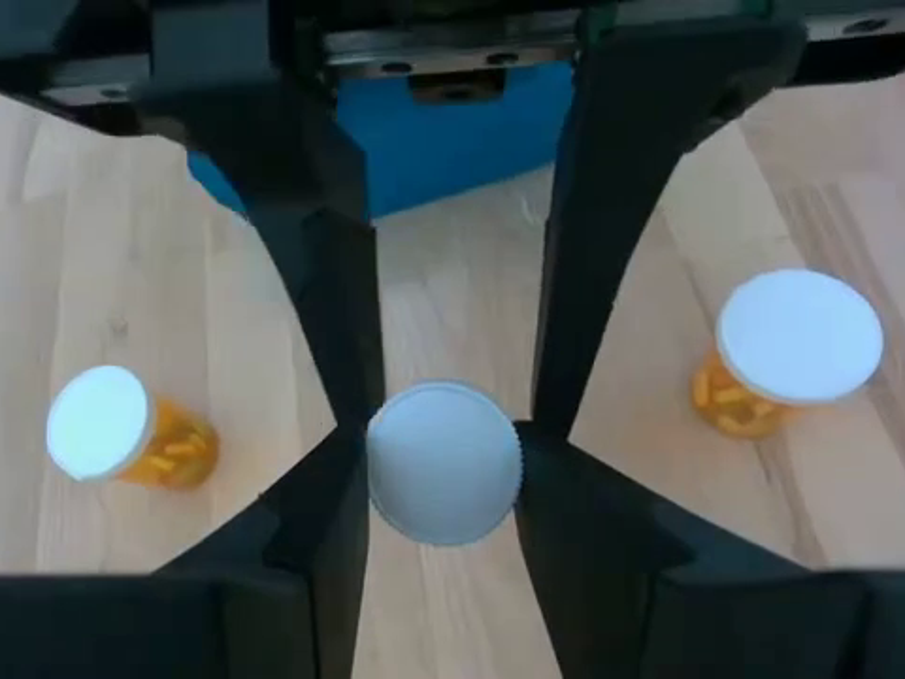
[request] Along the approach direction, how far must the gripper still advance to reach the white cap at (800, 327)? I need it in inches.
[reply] 3.4 in
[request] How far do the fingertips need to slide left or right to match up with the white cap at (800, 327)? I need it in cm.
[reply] 12.0 cm right
